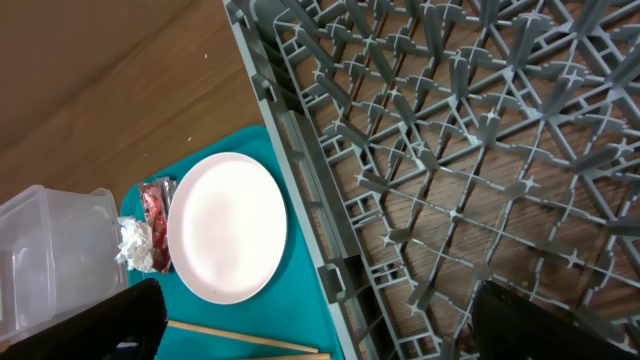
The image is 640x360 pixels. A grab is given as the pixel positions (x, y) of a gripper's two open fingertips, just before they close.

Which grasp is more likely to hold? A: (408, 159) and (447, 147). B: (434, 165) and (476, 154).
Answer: A

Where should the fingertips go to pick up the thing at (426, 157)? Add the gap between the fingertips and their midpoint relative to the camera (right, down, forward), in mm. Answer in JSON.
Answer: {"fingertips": [[410, 165], [441, 145]], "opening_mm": 34, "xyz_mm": [104, -22, 312]}

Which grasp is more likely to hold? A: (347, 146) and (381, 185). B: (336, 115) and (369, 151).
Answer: B

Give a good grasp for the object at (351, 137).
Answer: [[341, 147], [365, 122]]

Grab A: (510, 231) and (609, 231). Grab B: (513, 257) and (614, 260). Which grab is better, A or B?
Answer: B

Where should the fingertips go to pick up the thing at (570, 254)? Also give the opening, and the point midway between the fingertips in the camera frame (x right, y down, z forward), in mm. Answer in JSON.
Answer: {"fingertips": [[559, 271], [566, 241]], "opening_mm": 24, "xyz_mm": [198, 62, 258]}

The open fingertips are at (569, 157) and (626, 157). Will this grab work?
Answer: Yes

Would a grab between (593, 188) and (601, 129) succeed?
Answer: Yes

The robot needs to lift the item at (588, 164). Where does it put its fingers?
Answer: [[579, 141], [607, 179]]

